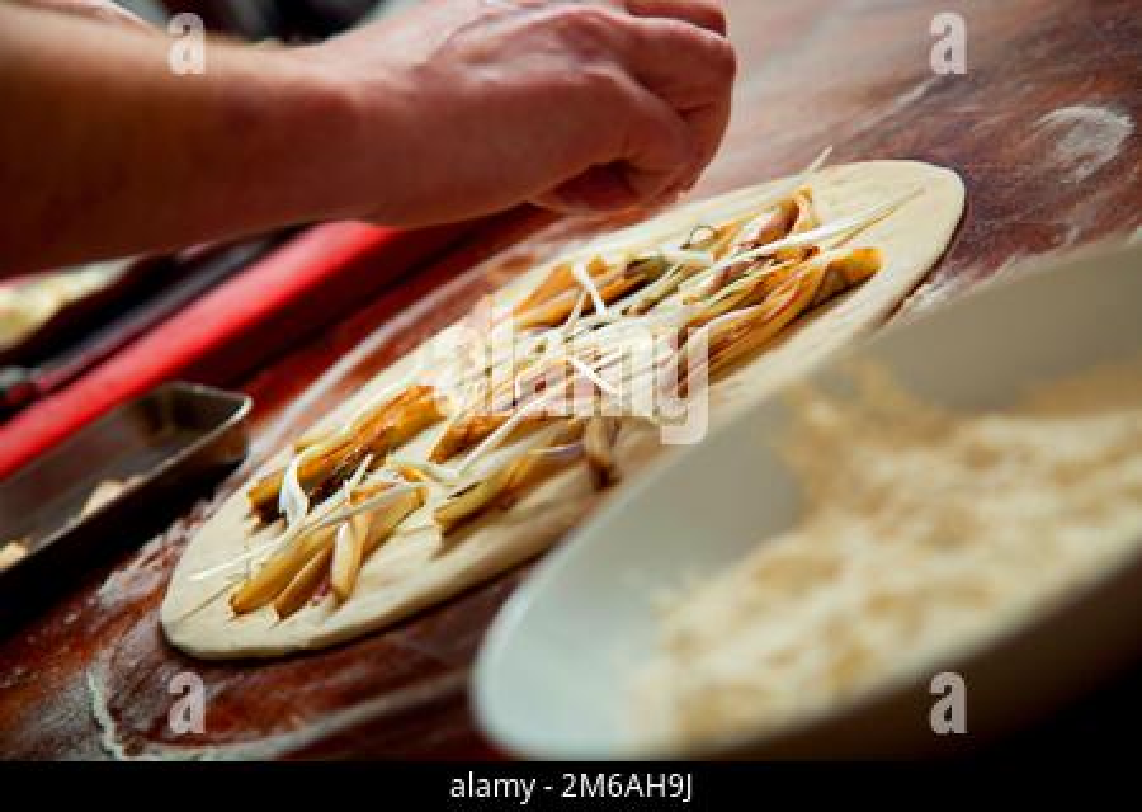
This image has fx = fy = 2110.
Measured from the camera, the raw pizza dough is 69.8cm away.
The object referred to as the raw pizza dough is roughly 31.0cm long.
